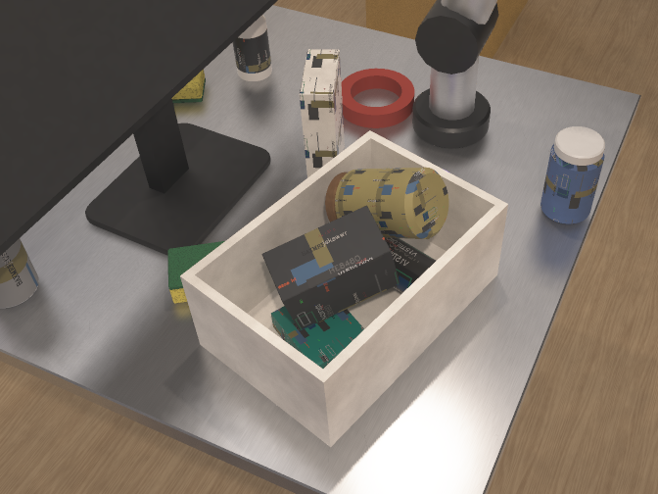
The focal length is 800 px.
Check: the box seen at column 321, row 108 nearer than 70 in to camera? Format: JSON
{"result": true}

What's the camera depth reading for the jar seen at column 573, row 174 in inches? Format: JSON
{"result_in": 37.3}

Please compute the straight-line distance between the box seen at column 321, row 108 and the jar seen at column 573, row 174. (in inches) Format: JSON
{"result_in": 12.2}

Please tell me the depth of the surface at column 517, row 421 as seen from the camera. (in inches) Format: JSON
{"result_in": 64.6}

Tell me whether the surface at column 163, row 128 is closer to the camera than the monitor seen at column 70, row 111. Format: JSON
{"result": false}

